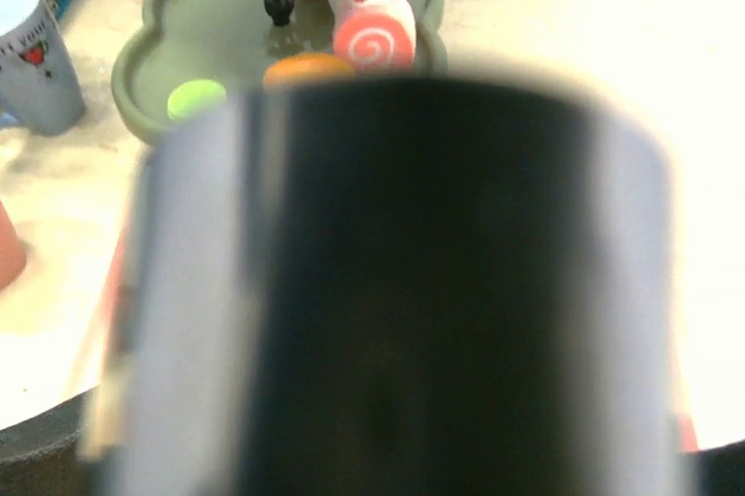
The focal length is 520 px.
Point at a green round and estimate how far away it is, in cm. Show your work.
Position in the image: (198, 93)
Edge pixels: (167, 108), (221, 84)
Apparent size = √((221 − 167)² + (108 − 84)²) = 59 px
True size ≈ 4.4 cm
Distance = focal length × true size ÷ apparent size = 520 × 4.4 ÷ 59 = 38.8 cm
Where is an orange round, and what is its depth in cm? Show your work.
Position in the image: (327, 62)
Edge pixels: (266, 71), (348, 62)
Apparent size = √((348 − 266)² + (71 − 62)²) = 82 px
True size ≈ 6.1 cm
Distance = focal length × true size ÷ apparent size = 520 × 6.1 ÷ 82 = 38.7 cm
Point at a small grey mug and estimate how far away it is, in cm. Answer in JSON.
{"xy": [1, 36], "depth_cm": 30.5}
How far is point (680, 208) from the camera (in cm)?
29.8
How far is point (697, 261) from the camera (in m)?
0.281
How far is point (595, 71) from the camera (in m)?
0.363
